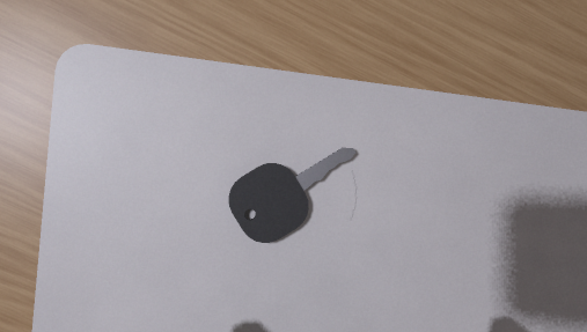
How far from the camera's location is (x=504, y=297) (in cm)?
19.1

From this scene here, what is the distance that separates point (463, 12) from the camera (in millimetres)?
189

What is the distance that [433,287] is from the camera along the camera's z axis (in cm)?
18.8

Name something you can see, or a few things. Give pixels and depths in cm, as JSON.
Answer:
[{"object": "key", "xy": [277, 197], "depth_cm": 17.8}]

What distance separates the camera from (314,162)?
0.183m

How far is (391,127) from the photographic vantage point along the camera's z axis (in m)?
0.186

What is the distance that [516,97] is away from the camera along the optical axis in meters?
0.191

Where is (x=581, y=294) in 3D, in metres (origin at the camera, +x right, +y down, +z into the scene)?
(0.108, 0.049, 0.195)

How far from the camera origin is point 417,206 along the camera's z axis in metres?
0.187

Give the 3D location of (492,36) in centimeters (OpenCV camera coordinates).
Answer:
(7.1, -4.6, 19.0)

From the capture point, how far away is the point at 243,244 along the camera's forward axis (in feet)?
0.592
